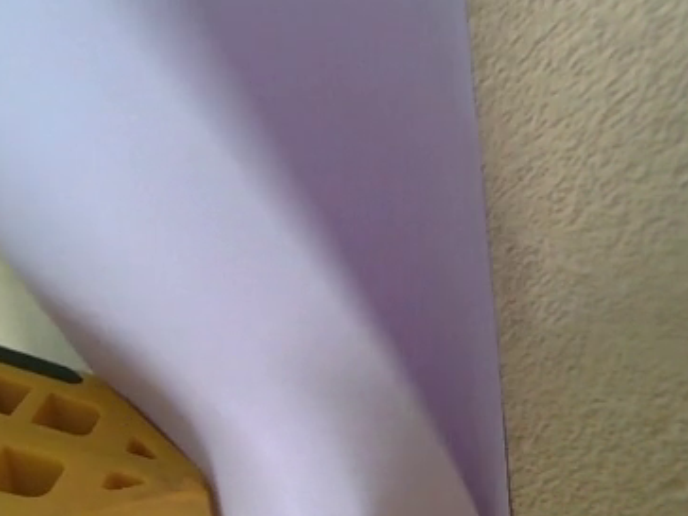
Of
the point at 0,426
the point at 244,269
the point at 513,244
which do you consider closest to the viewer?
the point at 513,244

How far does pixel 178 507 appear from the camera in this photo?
11.6 centimetres

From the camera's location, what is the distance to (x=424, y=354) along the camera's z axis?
7.0 centimetres

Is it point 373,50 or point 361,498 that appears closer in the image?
point 373,50

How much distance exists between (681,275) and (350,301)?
33 mm

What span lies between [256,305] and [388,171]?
0.028 metres

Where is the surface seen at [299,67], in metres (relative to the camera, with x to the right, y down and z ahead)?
(-0.004, -0.017, 0.068)

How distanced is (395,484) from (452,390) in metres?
0.017

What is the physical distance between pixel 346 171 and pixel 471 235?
13 mm

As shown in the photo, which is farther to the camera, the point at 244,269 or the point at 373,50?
the point at 244,269

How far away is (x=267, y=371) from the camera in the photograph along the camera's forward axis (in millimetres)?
91

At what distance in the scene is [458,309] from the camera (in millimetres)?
66

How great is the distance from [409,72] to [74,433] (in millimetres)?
101

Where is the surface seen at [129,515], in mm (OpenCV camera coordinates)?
(-32, 39, 110)

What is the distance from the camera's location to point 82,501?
4.21 inches

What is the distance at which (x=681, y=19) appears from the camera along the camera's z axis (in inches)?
1.82

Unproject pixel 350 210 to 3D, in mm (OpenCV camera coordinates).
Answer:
(1, -4, 70)

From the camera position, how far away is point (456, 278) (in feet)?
0.215

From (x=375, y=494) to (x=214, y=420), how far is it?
3.5 cm

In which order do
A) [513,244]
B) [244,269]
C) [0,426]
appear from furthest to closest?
[0,426], [244,269], [513,244]

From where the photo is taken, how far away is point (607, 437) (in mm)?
58

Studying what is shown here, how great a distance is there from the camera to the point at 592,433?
0.060m
